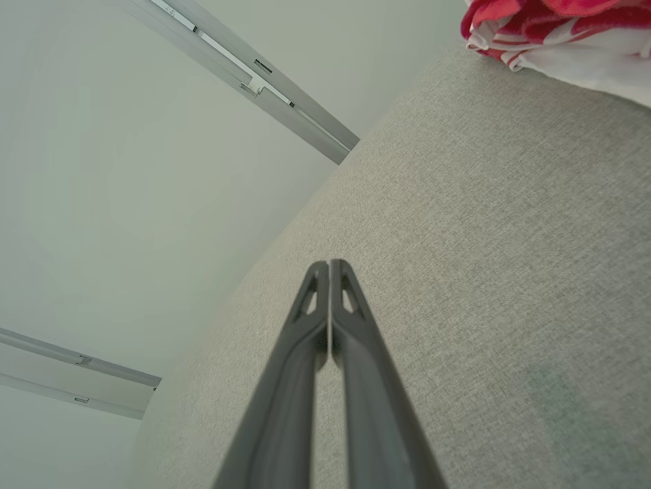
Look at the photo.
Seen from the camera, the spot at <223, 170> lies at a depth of 72.1 cm.
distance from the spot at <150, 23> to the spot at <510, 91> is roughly 59.7 cm
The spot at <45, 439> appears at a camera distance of 84.2 cm.
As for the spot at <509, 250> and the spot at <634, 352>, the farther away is the spot at <509, 250>.
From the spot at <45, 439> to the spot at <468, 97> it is 121.1 cm.
